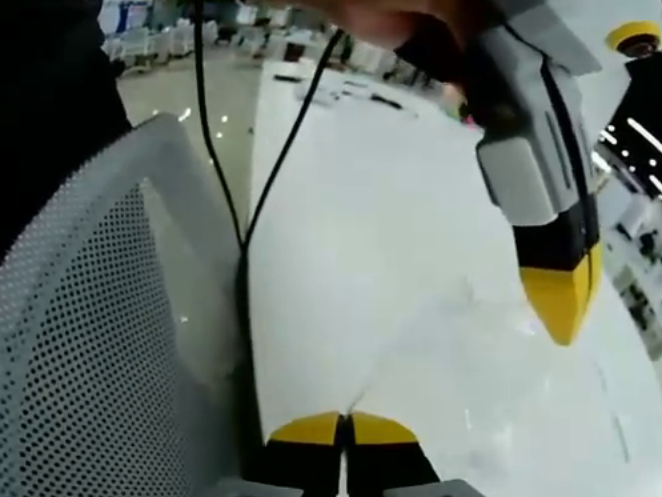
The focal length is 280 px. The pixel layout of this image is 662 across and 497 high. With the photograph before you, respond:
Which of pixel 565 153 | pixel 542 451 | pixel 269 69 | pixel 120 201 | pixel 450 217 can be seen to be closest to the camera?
pixel 565 153

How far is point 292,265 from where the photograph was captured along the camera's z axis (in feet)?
0.939

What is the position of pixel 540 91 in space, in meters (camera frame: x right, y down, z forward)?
(0.068, -0.055, 0.064)

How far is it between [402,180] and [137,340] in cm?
48.2

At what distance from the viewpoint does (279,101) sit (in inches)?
25.80

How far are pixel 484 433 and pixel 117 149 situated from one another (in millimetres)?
373

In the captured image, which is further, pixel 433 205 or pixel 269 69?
pixel 269 69

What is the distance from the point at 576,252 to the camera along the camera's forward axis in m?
0.075

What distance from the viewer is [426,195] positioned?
0.497m

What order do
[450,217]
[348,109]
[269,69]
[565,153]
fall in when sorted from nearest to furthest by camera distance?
[565,153] → [450,217] → [348,109] → [269,69]

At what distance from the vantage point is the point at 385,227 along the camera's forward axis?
0.380 m

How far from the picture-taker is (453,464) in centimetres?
17.5

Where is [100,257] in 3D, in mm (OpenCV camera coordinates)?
(-124, 1, 115)

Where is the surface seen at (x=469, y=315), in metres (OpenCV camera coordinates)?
(0.170, 0.079, 0.309)

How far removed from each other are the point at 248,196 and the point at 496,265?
0.391 meters

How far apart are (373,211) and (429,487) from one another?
1.217 ft

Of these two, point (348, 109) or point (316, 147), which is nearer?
point (316, 147)

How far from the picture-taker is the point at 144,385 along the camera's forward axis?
126mm

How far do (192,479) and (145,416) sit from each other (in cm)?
6.2

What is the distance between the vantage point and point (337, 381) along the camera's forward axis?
21.2 centimetres

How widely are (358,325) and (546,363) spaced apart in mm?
292

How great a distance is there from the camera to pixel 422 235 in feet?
1.297

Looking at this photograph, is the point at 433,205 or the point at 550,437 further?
the point at 433,205
